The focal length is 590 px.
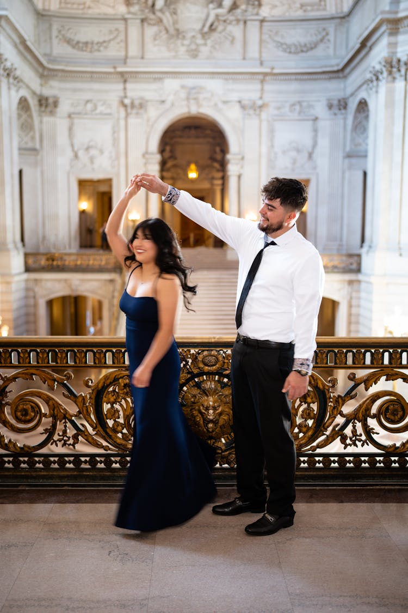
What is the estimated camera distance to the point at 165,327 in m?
3.25

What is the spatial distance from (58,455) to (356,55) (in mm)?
19872

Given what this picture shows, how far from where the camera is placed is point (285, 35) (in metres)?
23.0

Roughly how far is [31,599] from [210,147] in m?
28.5

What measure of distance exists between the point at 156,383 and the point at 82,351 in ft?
3.14

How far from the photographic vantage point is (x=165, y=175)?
97.1 feet

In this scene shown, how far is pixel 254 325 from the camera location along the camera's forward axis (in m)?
3.42

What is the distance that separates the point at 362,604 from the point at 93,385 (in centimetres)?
226

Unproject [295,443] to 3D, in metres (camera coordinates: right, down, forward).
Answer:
(0.63, 0.95, 4.10)

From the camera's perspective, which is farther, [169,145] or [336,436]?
[169,145]

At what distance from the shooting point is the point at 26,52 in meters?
20.3

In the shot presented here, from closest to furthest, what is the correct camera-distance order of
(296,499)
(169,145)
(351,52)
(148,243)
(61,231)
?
(148,243)
(296,499)
(351,52)
(61,231)
(169,145)

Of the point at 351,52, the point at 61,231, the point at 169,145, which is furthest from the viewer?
the point at 169,145

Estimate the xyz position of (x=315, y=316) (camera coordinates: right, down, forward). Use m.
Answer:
(0.62, 0.06, 3.28)

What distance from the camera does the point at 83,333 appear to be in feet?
92.2

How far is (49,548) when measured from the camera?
3.29 meters

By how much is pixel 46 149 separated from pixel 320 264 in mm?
22202

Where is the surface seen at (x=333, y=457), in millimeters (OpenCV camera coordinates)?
(921, 1074, 4230)

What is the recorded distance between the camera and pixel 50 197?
78.5ft

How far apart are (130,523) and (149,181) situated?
200cm

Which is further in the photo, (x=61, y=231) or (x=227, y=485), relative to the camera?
(x=61, y=231)

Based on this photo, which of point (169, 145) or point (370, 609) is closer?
point (370, 609)

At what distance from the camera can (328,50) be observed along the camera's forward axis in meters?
22.8
